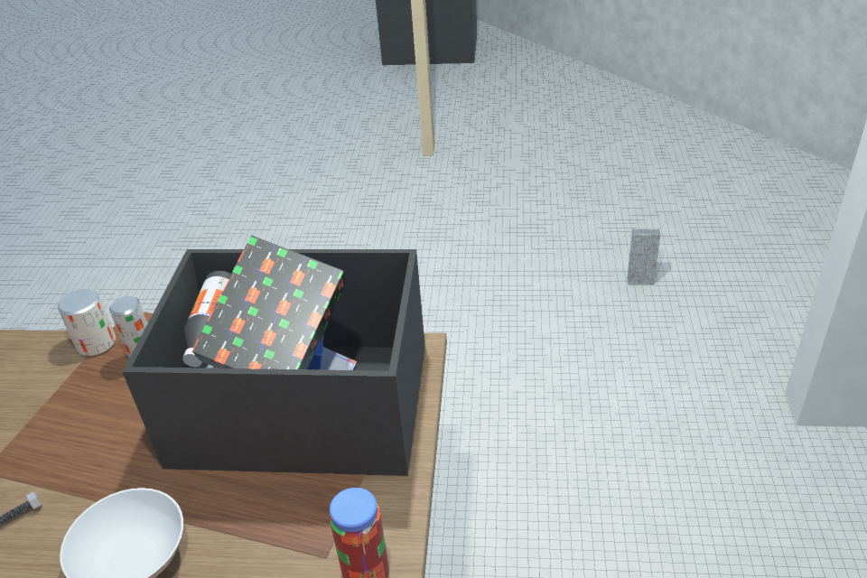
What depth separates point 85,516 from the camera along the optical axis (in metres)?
1.206

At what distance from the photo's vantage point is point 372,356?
150.2 cm

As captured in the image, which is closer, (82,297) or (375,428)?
(375,428)

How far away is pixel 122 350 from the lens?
1559 millimetres

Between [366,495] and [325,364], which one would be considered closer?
[366,495]

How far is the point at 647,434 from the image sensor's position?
2278 mm

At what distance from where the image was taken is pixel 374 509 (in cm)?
106.3

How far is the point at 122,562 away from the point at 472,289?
1.771m

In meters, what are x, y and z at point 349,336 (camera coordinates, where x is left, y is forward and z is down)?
(0.153, 1.508, 0.087)

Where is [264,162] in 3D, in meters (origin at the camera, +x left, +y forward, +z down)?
(0.739, 3.590, -0.554)

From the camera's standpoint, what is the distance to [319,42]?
459.7 cm

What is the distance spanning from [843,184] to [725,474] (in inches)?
62.40

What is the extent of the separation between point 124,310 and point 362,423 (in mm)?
515

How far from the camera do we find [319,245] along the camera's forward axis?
307.8 centimetres

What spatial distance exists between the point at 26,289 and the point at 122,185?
0.708 m

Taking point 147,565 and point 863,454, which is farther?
point 863,454

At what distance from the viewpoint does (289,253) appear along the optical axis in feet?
4.199
